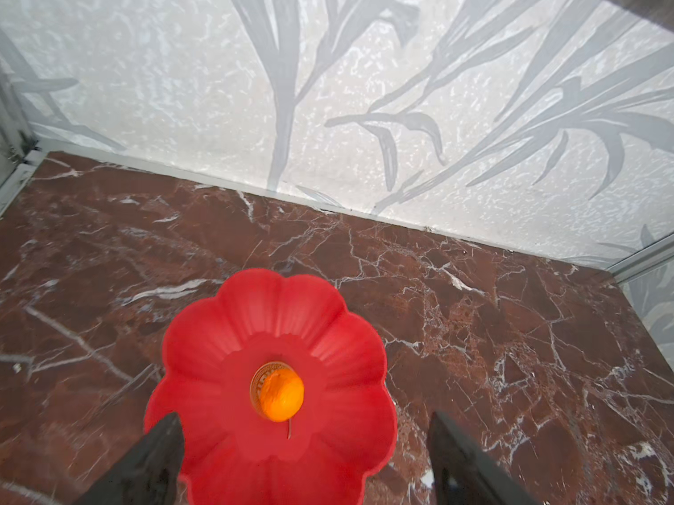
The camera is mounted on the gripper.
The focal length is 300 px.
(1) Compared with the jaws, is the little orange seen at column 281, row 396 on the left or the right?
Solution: left
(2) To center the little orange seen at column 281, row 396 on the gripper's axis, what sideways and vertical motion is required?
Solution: left 2 cm, down 17 cm
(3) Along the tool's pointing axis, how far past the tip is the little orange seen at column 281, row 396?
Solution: 15 cm
